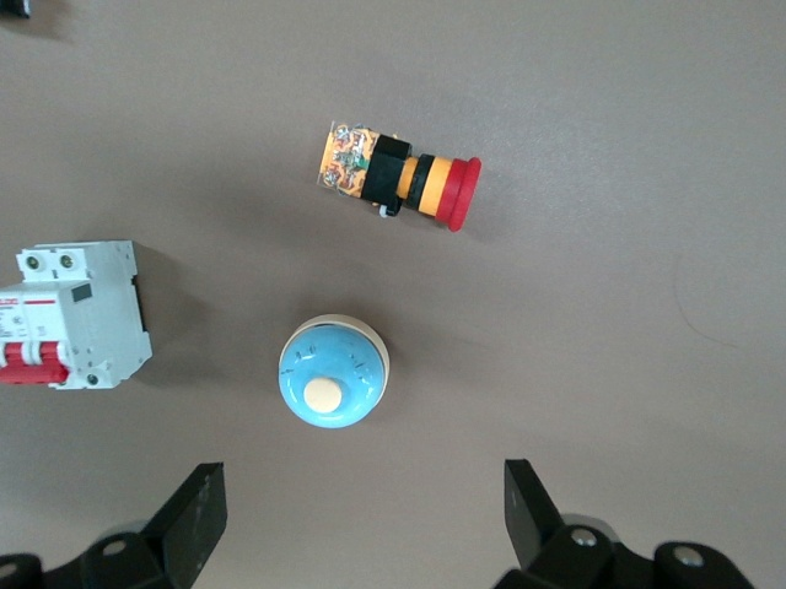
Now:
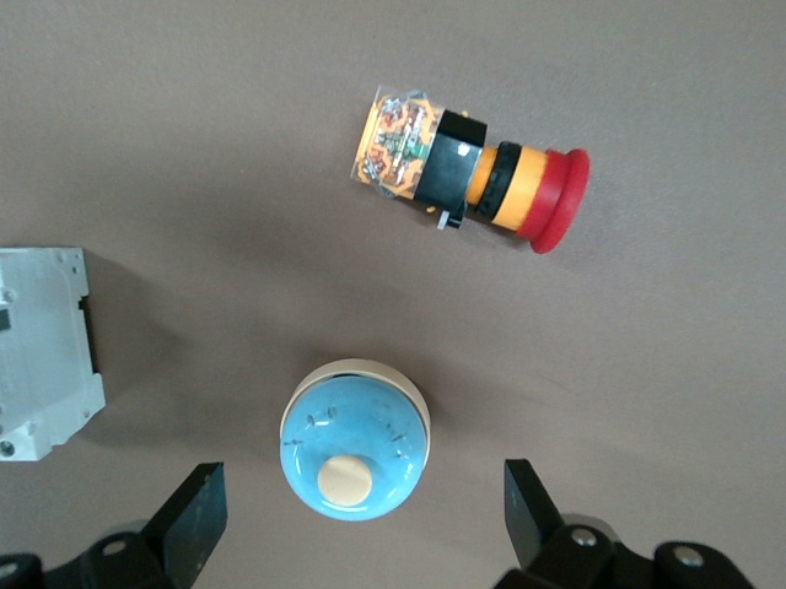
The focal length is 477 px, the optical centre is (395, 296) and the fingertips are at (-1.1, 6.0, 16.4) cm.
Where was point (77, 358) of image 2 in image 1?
[132, 320]
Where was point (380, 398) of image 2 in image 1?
[346, 338]
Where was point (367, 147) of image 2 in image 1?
[327, 163]
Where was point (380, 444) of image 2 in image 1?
[346, 370]
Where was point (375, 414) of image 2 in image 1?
[342, 349]
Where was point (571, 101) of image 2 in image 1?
[477, 121]
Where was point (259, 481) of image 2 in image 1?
[266, 409]
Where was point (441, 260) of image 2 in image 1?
[388, 239]
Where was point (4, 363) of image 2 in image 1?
[89, 319]
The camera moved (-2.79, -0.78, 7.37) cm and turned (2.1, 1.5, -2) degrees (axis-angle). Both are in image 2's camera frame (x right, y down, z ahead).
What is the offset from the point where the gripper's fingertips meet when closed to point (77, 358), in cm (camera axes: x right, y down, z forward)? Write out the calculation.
Match in image 1: (132, 320)
Lens distortion: small
Corrected for the turn = (132, 320) rotated by (-2.1, -1.5, 2) degrees = (114, 328)
Parallax in x = 114 - 77 = 37 px
Pixels from centre = 114 - 395 = -281 px
Depth = (focal length × move right - pixels from centre × move ahead) / parallax = (477 × (-2.79) - (-281) × 7.37) / 37 = (-1330.83 - (-2070.97)) / 37 = 740.14 / 37 = 20.0 cm
Right of the camera ≈ -13.5 cm
Down from the camera ≈ 2.7 cm
Offset = (right, down, depth) - fingertips = (-13.5, 2.7, 20.0) - (-1.1, 6.0, 16.4) = (-12.4, -3.3, 3.6) cm
If I closed now, would that point be between the fingertips? no
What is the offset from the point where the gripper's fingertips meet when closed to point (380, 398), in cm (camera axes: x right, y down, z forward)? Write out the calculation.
Match in image 1: (346, 338)
Lens distortion: small
Corrected for the turn = (346, 338) rotated by (-2.1, -1.5, 2) degrees = (331, 354)
Parallax in x = 331 - 380 = -49 px
Pixels from centre = 331 - 395 = -64 px
Depth = (focal length × move right - pixels from centre × move ahead) / parallax = (477 × (-2.79) - (-64) × 7.37) / (-49) = (-1330.83 - (-471.68)) / (-49) = -859.15 / (-49) = 17.5 cm
Right of the camera = (x - centre x) × depth / focal length = (380 - 395) × 17.5 / 477 = -0.6 cm
Down from the camera = (y - centre y) × depth / focal length = (398 - 296) × 17.5 / 477 = 3.7 cm
Offset = (right, down, depth) - fingertips = (-0.6, 3.7, 17.5) - (-1.1, 6.0, 16.4) = (0.5, -2.3, 1.1) cm
If I closed now, would that point be between the fingertips? no
